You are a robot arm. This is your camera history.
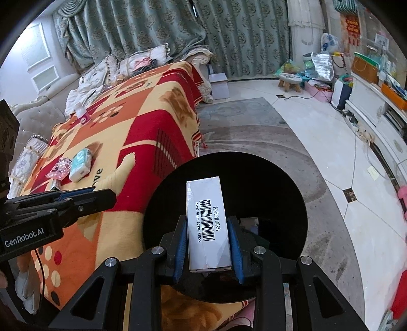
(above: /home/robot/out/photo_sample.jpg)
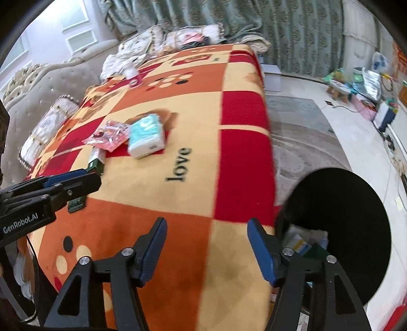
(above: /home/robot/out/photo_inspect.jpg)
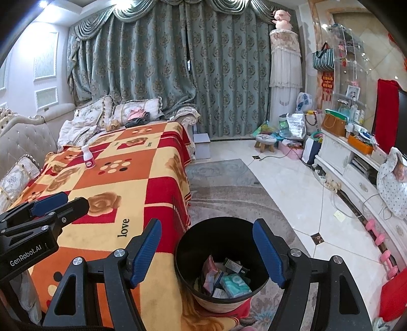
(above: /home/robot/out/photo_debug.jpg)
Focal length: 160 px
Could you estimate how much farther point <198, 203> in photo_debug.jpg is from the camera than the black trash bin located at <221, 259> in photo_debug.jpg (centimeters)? 67.5 cm
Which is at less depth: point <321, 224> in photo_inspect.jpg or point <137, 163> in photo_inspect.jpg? point <137, 163> in photo_inspect.jpg
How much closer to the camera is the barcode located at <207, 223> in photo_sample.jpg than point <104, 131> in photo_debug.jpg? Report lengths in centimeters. 144.1 cm
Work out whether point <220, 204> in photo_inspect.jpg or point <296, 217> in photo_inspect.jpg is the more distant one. point <296, 217> in photo_inspect.jpg
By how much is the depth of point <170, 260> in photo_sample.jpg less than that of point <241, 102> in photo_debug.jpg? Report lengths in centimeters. 196.9 cm
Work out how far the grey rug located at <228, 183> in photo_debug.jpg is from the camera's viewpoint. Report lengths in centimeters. 127.5 cm
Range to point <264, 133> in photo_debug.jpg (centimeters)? 194.1 cm
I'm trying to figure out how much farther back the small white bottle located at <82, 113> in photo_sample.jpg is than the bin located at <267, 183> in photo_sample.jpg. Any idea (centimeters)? 23.7 cm
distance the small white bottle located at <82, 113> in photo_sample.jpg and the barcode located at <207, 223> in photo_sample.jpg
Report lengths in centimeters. 68.9 cm
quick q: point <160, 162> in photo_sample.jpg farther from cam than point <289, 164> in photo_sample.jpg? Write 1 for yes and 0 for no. 0
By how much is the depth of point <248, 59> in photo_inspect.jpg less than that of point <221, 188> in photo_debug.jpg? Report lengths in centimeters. 77.4 cm
